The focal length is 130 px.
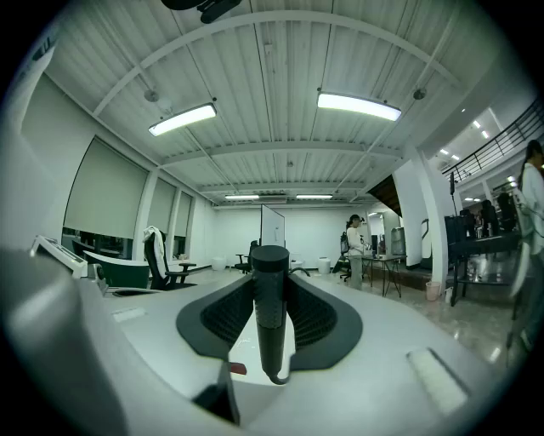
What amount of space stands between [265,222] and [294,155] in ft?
5.096

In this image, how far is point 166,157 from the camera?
7.647 feet

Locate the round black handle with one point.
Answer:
(270, 328)

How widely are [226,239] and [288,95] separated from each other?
486.2 centimetres

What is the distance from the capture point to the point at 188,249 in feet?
11.798

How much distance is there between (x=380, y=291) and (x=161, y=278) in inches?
138.07

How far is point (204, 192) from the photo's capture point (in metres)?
3.918

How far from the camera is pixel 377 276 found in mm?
2589

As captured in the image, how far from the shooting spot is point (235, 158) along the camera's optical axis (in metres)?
2.646

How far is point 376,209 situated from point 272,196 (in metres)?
4.544

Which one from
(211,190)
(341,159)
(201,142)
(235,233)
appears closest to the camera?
(201,142)

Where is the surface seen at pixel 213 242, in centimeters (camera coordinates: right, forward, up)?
(-241.6, 491.1, -117.1)

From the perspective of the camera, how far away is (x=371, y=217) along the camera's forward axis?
4.937 metres

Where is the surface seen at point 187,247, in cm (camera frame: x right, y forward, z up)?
(-274.8, 361.6, -108.6)

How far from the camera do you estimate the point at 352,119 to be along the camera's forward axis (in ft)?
5.072

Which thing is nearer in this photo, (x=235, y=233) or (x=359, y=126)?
(x=359, y=126)

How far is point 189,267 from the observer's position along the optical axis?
11.351ft

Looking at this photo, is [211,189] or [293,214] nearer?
[211,189]
